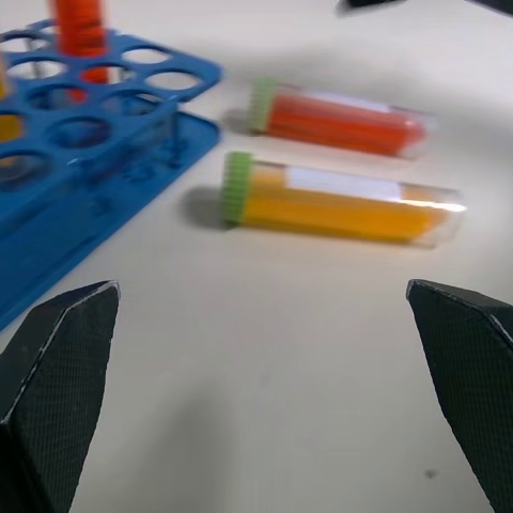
1. What does the green cap @ (239, 162) measure lengthwise (m)? Round it.
0.03
